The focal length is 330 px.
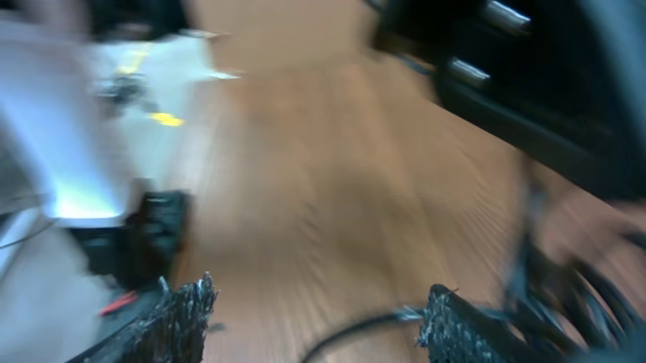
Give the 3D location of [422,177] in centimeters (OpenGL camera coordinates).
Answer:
(17.1, 0.3, -55.0)

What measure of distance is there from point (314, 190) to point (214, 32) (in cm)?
47.9

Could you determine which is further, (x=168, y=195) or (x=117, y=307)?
(x=168, y=195)

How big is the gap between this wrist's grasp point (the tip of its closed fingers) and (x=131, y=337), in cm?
4.9

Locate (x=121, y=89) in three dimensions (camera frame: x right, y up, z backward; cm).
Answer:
(-155.7, 71.2, -254.7)

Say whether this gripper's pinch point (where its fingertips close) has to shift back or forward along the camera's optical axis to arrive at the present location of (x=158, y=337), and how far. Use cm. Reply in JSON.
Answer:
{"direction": "back", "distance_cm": 2.8}

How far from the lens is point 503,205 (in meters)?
0.50

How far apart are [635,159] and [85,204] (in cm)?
36.2

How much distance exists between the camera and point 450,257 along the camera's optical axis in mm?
444

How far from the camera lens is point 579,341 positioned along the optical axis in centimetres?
38.8

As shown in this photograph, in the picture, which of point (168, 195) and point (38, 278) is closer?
point (168, 195)

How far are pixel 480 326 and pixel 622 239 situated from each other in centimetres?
54.2

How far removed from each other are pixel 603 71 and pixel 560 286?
0.44 metres

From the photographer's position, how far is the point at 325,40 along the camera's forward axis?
2.648 feet

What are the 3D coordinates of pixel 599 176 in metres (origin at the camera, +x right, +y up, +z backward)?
(0.073, 0.001, -0.085)

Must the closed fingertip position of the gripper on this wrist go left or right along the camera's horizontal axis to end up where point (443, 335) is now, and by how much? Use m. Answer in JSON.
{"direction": "right", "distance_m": 0.031}

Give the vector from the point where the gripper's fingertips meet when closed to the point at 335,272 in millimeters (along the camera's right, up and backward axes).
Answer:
(21, -90, -344)

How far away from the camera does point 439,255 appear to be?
447 millimetres

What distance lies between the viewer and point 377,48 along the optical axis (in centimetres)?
13.4

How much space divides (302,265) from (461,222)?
0.795 ft

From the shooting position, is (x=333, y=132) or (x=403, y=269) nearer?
(x=403, y=269)

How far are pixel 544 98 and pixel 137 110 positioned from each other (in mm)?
2634

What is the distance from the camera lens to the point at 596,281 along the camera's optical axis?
41.0cm

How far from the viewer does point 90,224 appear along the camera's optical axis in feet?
1.01

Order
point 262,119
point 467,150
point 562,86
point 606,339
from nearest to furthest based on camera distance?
point 562,86 → point 606,339 → point 467,150 → point 262,119

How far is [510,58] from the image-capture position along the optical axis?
0.11 m

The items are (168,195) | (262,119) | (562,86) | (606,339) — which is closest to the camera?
(562,86)
